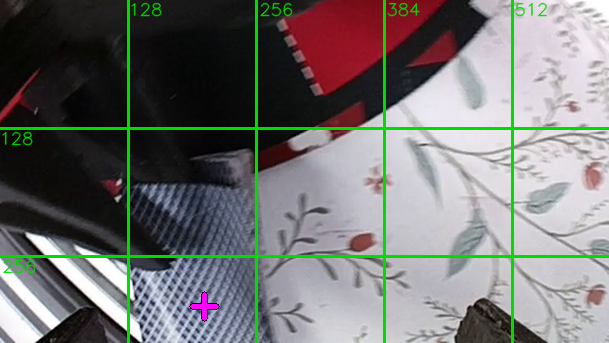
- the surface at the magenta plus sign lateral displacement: 0.03m to the left
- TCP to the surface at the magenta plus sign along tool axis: 0.04m
